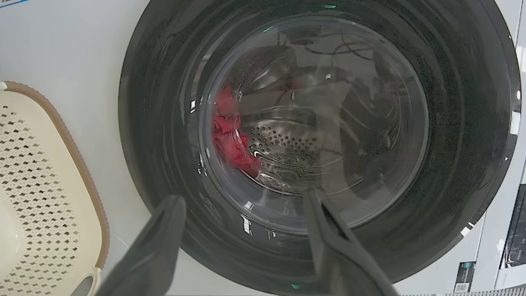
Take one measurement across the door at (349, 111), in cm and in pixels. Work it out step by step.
Real size ≈ 45.1 cm
Opposite edges: (119, 111), (511, 111)
Size in the image = 511 - 119 = 392 px
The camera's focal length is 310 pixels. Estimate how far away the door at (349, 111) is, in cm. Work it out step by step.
Distance = focal length × real size / size in the image = 310 × 45.1 / 392 = 35.7 cm
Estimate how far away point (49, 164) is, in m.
0.449
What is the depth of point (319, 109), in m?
0.432
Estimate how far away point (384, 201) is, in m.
0.411
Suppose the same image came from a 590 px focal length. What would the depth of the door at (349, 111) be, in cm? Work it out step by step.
Distance = focal length × real size / size in the image = 590 × 45.1 / 392 = 67.9 cm
